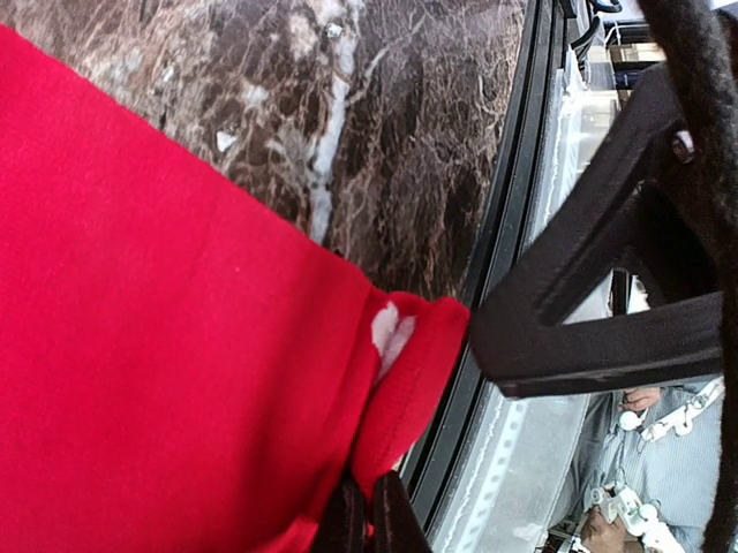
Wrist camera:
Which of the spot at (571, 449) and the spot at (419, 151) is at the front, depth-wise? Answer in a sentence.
Out of the spot at (571, 449) and the spot at (419, 151), closest to the camera is the spot at (419, 151).
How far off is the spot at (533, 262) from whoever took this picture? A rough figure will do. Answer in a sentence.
The distance between the lens and the spot at (533, 262) is 3 inches.
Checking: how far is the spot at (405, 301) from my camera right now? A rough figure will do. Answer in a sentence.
From the viewpoint of this photo, the spot at (405, 301) is 4 inches away.
